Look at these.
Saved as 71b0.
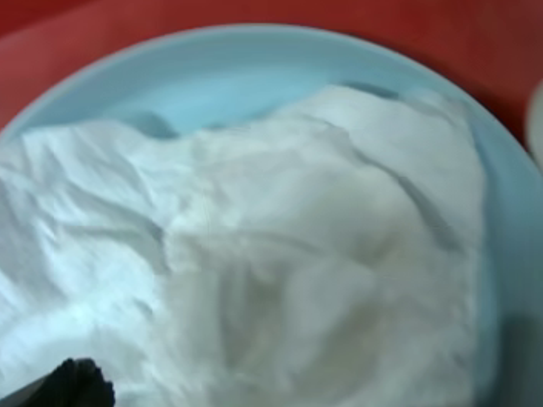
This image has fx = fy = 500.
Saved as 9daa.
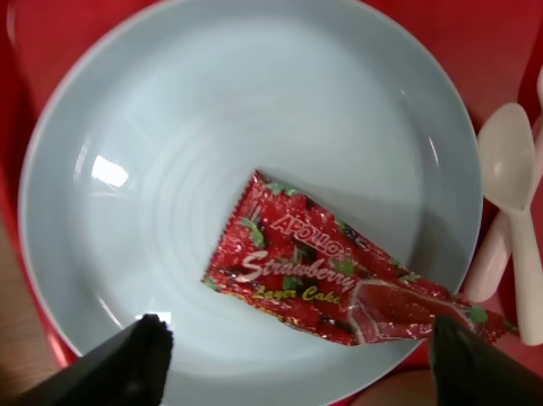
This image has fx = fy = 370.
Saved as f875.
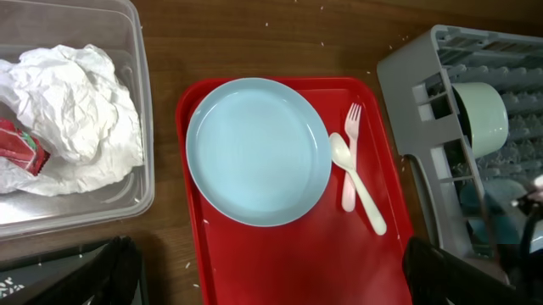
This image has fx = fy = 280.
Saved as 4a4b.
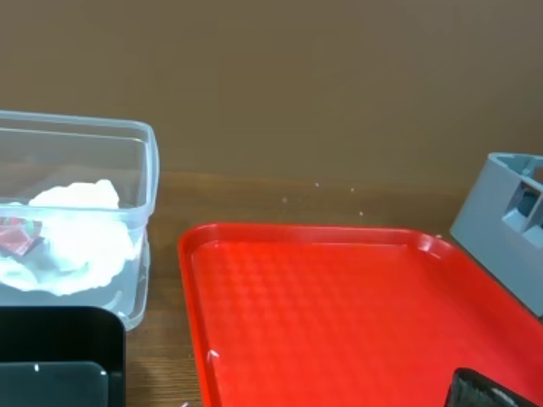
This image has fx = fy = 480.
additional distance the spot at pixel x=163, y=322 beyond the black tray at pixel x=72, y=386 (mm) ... 72
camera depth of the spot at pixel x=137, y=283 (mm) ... 371
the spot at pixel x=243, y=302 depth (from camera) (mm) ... 394
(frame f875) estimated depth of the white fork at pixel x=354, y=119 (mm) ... 411
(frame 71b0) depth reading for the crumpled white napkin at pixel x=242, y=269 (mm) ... 150
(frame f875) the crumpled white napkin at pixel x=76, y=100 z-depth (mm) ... 268
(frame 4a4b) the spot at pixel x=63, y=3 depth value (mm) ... 492
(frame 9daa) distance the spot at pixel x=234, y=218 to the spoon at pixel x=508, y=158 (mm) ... 129
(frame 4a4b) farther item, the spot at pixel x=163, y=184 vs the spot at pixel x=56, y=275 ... spot at pixel x=163, y=184
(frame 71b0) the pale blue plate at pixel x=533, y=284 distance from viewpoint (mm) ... 145
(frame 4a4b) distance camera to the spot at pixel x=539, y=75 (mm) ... 675
